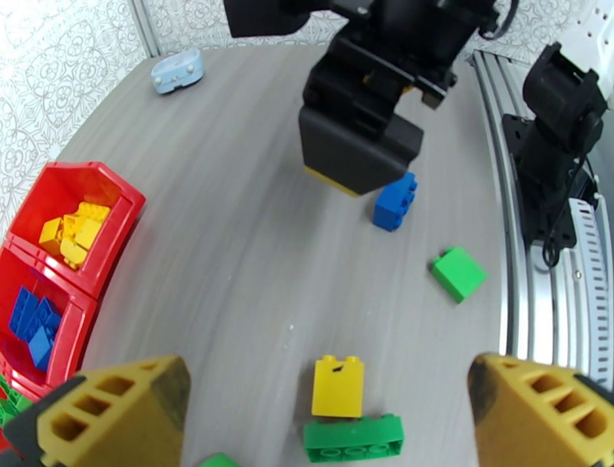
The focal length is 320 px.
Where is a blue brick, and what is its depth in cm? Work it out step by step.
Location: (393, 203)
Endpoints: (381, 227), (408, 173)
Apparent span = sqrt((408 - 381)**2 + (227 - 173)**2) = 60 px
Actual span ~ 5.4 cm
Distance = focal length * actual span / apparent span = 320 * 5.4 / 60 = 28.8 cm
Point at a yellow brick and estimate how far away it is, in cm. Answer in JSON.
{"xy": [90, 227], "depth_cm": 27.4}
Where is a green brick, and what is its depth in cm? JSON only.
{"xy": [457, 271], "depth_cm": 24.0}
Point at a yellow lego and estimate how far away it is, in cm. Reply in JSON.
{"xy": [338, 382], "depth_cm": 18.9}
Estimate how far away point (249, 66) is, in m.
0.478
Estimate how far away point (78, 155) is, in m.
0.411
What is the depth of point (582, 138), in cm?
19.4
